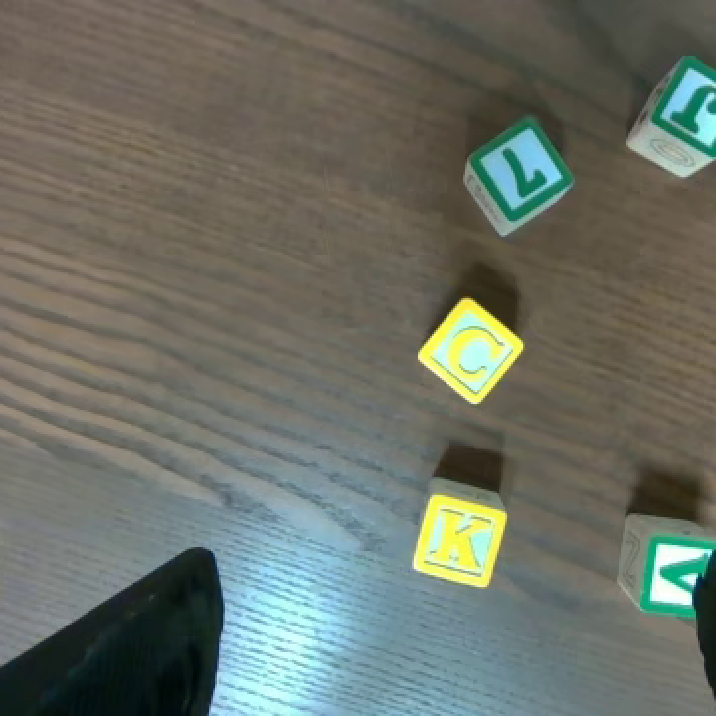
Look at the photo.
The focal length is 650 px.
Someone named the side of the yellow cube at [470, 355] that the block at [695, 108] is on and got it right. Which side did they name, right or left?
Right
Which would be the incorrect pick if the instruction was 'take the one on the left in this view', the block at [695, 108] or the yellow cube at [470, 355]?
The block
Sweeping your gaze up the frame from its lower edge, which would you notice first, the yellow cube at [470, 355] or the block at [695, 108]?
The yellow cube
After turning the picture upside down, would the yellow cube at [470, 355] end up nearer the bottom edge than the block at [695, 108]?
No
